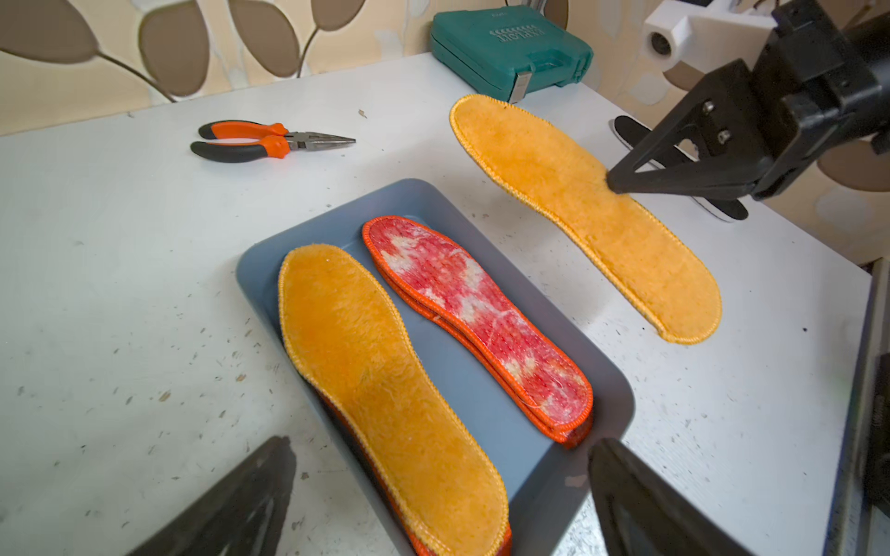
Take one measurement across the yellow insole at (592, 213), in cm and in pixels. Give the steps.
Real span ≈ 23.6 cm
Edge pixels: (466, 96), (716, 328)
Apparent span = √((716 - 466)² + (328 - 96)²) = 341 px
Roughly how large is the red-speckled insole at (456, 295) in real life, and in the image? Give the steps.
Real span ≈ 24.5 cm
Edge pixels: (376, 218), (589, 423)
Apparent span = √((589 - 376)² + (423 - 218)²) = 296 px
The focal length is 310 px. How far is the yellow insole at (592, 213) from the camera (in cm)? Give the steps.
Distance from the camera = focal length × real span / apparent span = 310 × 23.6 / 341 = 21.5 cm
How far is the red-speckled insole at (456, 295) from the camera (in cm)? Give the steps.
Distance from the camera = focal length × real span / apparent span = 310 × 24.5 / 296 = 25.7 cm
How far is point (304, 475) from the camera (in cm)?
20.1
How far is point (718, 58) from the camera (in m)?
0.202
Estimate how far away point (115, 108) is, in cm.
35.8
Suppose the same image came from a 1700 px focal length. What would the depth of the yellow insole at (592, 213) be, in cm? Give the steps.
Distance from the camera = focal length × real span / apparent span = 1700 × 23.6 / 341 = 117.7 cm
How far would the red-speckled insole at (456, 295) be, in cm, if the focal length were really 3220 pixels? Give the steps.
Distance from the camera = focal length × real span / apparent span = 3220 × 24.5 / 296 = 266.5 cm
